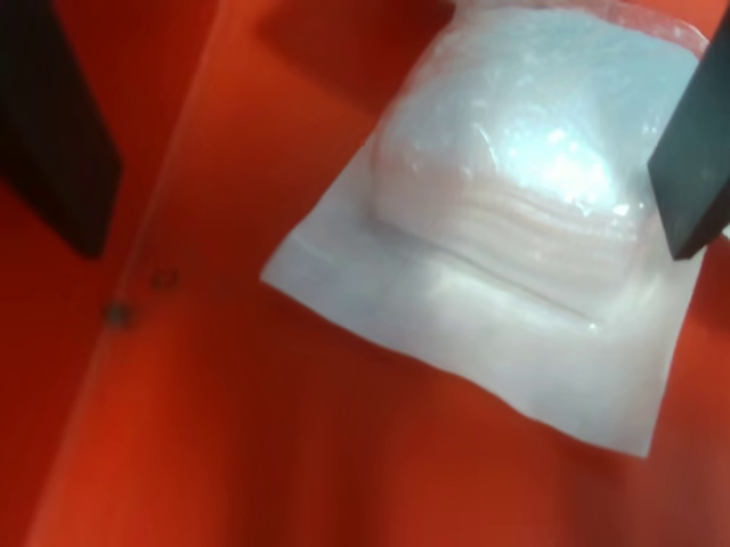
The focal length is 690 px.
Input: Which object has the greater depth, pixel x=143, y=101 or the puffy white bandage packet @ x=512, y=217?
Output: Pixel x=143, y=101
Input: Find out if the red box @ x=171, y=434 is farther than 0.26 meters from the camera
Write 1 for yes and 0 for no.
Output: 0
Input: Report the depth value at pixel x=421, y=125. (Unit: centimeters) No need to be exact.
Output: 12 centimeters
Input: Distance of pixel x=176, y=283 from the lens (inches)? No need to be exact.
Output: 5 inches
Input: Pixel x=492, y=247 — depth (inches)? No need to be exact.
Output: 5 inches
